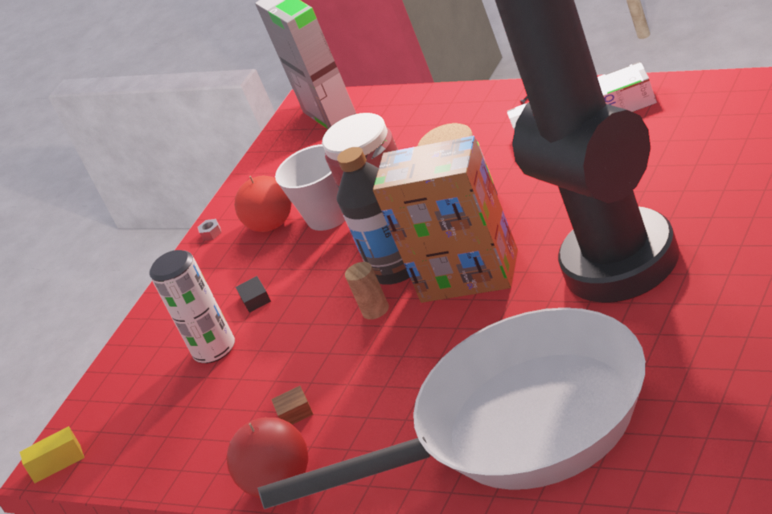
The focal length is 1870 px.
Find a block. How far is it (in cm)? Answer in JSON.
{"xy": [51, 454], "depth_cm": 207.7}
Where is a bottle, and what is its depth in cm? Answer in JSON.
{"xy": [367, 218], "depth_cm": 209.7}
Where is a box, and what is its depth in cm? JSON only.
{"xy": [306, 60], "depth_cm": 239.8}
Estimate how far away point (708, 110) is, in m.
2.21
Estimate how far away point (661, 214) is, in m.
2.03
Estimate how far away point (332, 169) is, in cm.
218.3
